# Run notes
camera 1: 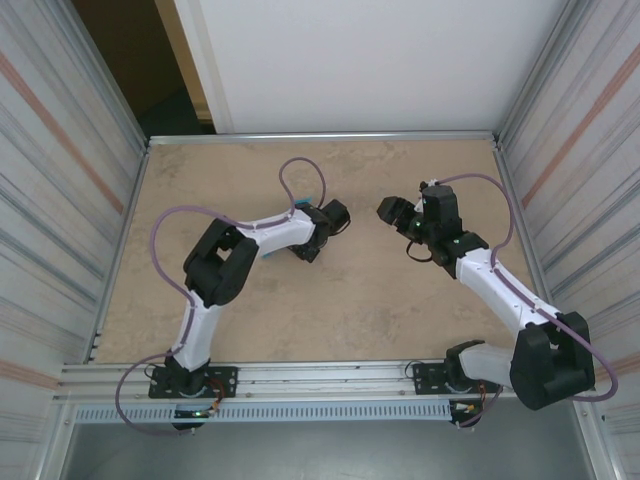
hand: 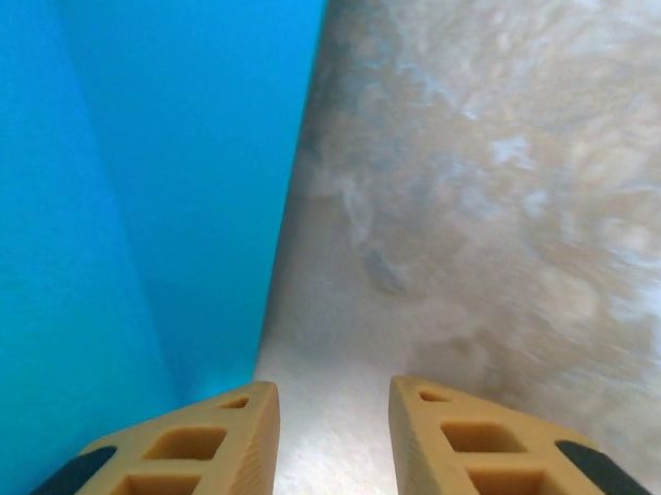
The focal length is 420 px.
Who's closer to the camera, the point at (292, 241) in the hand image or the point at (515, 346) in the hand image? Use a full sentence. Looking at the point at (292, 241) in the hand image and the point at (515, 346) in the hand image, what sits nearer the lens is the point at (515, 346) in the hand image.
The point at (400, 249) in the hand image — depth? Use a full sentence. Looking through the camera, the point at (400, 249) in the hand image is about 8.7 centimeters away.
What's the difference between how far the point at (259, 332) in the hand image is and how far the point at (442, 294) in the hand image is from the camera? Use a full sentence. From the viewpoint, the point at (259, 332) in the hand image is farther than the point at (442, 294) in the hand image by approximately 2.1 centimeters.
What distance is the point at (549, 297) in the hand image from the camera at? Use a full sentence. The distance from the camera to the point at (549, 297) in the hand image is 7.5 centimeters.
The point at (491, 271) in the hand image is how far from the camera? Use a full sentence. The range from the camera to the point at (491, 271) in the hand image is 7.9 centimeters.
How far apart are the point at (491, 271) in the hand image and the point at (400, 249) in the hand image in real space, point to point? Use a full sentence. distance from the point at (491, 271) in the hand image to the point at (400, 249) in the hand image is roughly 1.8 centimeters
